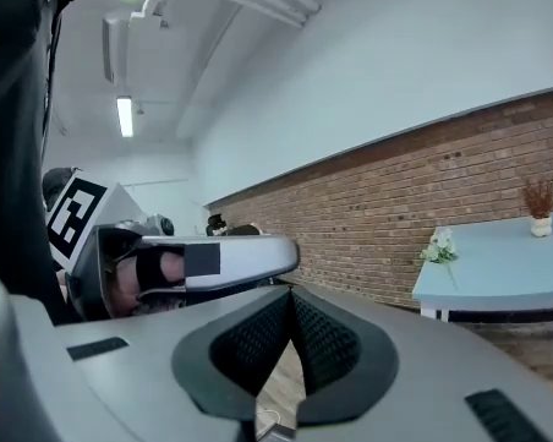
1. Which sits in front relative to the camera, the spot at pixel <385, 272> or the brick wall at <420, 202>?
The brick wall at <420, 202>
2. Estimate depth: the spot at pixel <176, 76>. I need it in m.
2.060 metres
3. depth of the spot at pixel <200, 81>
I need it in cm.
219.3 centimetres
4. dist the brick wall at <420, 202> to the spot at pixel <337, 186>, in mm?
698 millimetres
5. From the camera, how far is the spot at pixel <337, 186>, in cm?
156.4 centimetres
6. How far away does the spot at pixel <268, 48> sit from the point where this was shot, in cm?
159.2 centimetres
